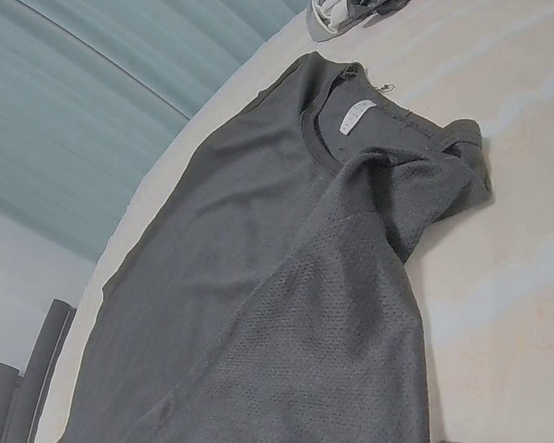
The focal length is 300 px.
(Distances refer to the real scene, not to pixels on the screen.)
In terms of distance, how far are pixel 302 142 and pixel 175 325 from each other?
186 mm

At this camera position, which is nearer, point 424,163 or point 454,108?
point 424,163

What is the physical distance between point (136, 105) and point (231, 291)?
1.77 metres

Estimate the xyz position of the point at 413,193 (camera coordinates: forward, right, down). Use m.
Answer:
(0.129, 0.060, -0.015)

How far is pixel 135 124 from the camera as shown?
170.4 cm

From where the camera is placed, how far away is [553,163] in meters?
0.09

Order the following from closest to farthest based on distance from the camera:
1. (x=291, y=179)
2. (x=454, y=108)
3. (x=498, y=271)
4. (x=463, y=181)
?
(x=498, y=271), (x=463, y=181), (x=454, y=108), (x=291, y=179)

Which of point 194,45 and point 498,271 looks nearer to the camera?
point 498,271

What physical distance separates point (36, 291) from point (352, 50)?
269.6 centimetres

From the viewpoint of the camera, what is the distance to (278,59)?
64.5cm

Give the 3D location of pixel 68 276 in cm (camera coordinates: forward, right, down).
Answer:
(222.2, -177.6, 36.5)

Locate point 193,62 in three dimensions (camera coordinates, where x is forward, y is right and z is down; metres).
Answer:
(1.514, -0.432, -0.840)

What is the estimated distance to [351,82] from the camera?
26.6cm

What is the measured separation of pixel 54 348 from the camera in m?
1.83

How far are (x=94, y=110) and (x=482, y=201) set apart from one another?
6.567 ft

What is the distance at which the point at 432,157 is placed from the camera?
130 millimetres

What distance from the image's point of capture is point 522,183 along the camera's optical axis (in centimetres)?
9.8

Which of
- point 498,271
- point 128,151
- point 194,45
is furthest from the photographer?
point 128,151

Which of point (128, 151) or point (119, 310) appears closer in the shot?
point (119, 310)

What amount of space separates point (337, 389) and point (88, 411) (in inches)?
16.26

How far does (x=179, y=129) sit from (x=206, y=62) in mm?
420

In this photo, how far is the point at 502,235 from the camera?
92 mm

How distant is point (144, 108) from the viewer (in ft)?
5.41
